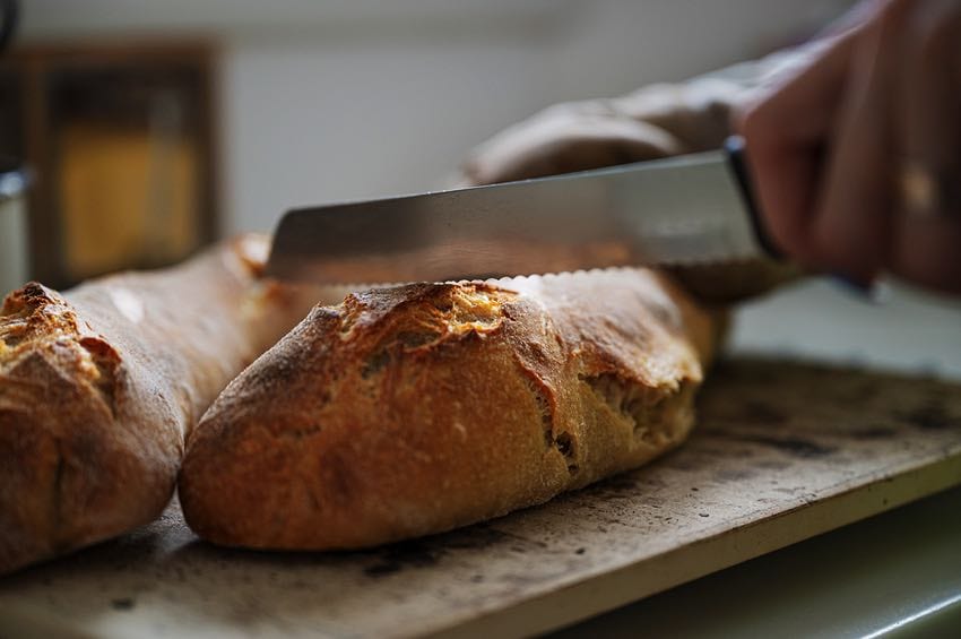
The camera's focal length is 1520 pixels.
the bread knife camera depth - 59 cm
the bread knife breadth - 4 cm
